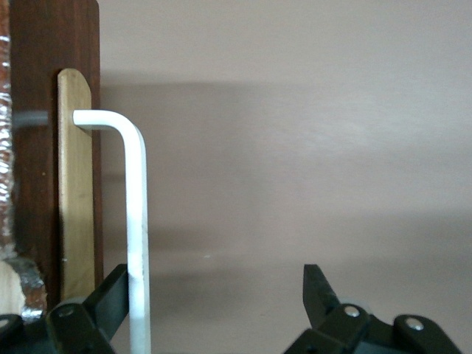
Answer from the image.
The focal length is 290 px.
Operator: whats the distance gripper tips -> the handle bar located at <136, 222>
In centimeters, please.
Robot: 6
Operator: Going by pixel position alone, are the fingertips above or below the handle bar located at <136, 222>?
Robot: below
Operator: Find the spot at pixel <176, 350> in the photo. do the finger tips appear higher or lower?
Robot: higher
